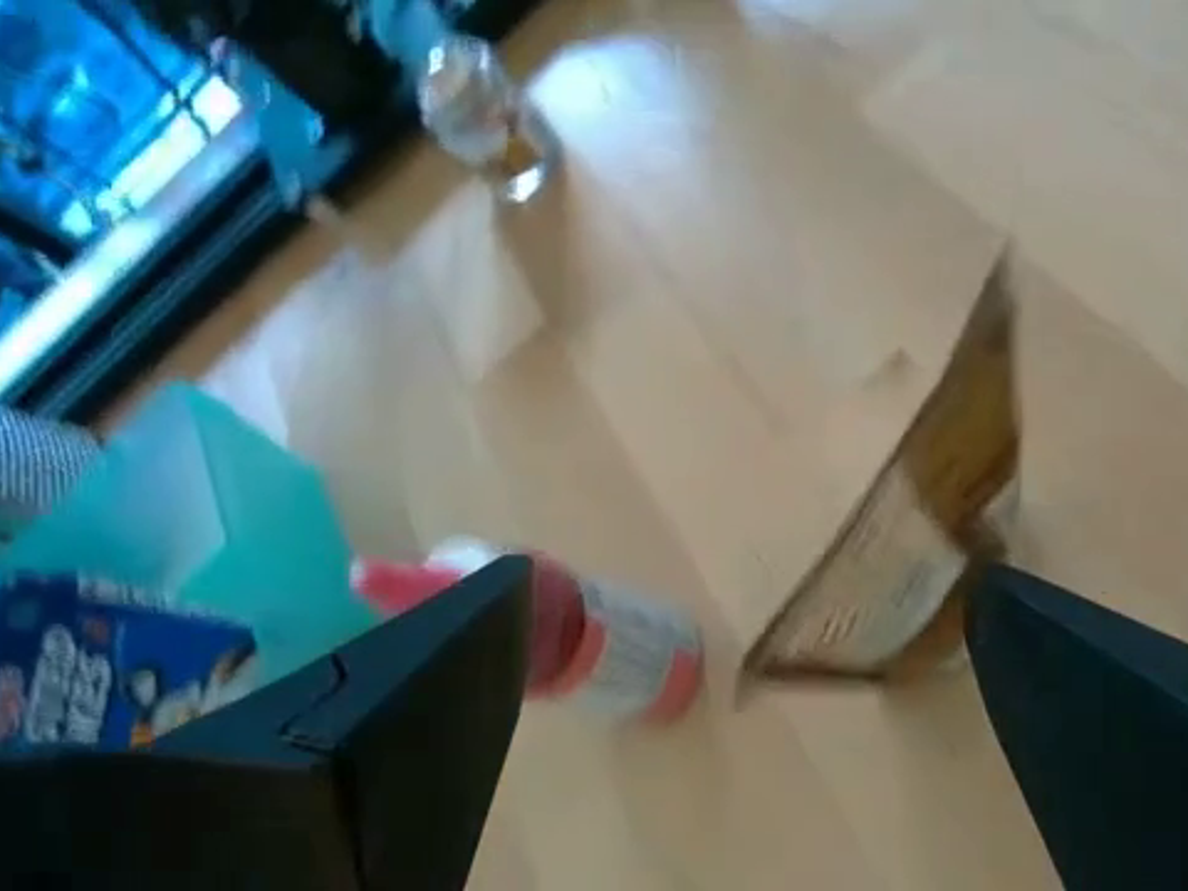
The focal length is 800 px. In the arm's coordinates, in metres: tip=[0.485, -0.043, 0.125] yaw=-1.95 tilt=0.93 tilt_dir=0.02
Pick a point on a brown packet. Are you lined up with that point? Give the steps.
Brown packet: pixel (867, 627)
Spot straight below the gripper: (940, 724)
Offset right in the image ≈ 0.000 m
Offset up in the image ≈ 0.011 m
Image right, in the arm's axes = (cos(yaw), sin(yaw)) = (cos(-1.95), sin(-1.95)) = (-0.370, -0.929)
Image up, in the arm's axes = (-sin(yaw), cos(yaw)) = (0.929, -0.370)
Move = offset right × image right + offset up × image up = 0.000 × (-0.370, -0.929) + 0.011 × (0.929, -0.370) = (0.010, -0.004) m
Target = tip + move = (0.485, -0.043) + (0.010, -0.004) = (0.495, -0.047) m
Length of the move = √(0.010² + (-0.004)²) = 0.011 m
Lined up (within 0.02 m)? 0.011 < 0.02, so yes
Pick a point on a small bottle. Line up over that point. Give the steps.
Small bottle: pixel (486, 124)
Spot straight below the gripper: (940, 724)
Offset right in the image ≈ -0.141 m
Offset up in the image ≈ 0.248 m
Image right, in the arm's axes = (cos(yaw), sin(yaw)) = (cos(-1.95), sin(-1.95)) = (-0.370, -0.929)
Image up, in the arm's axes = (-sin(yaw), cos(yaw)) = (0.929, -0.370)
Move = offset right × image right + offset up × image up = -0.141 × (-0.370, -0.929) + 0.248 × (0.929, -0.370) = (0.283, 0.039) m
Target = tip + move = (0.485, -0.043) + (0.283, 0.039) = (0.768, -0.004) m
Length of the move = √(0.283² + 0.039²) = 0.286 m
Lined up before the move (within 0.02 m)? 0.286 ≥ 0.02, so no
